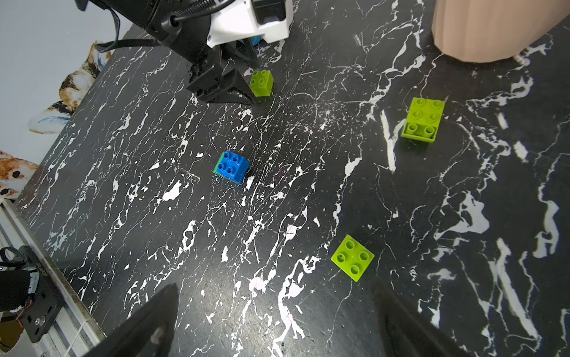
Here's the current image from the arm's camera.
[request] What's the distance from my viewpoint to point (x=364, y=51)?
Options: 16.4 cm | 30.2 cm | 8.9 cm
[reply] 30.2 cm
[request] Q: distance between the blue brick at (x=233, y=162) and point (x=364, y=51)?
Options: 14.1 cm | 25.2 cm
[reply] 25.2 cm
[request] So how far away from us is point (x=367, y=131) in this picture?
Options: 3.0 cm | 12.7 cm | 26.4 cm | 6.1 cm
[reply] 26.4 cm
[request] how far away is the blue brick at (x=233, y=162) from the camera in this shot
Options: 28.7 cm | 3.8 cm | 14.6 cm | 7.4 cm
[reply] 28.7 cm
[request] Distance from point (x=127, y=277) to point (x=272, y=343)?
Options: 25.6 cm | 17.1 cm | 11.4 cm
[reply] 25.6 cm
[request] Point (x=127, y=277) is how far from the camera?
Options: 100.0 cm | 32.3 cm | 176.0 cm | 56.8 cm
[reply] 32.3 cm
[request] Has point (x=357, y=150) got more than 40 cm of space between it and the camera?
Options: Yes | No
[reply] No
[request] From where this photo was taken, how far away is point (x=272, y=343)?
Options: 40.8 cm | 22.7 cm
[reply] 22.7 cm
